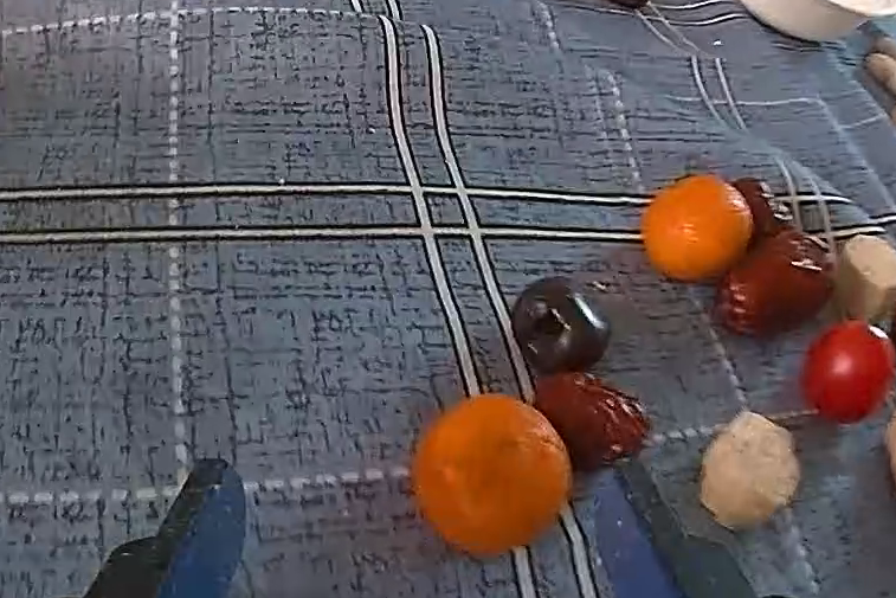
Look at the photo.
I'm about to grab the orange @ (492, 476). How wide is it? 1.3 inches.
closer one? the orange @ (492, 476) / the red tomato The orange.
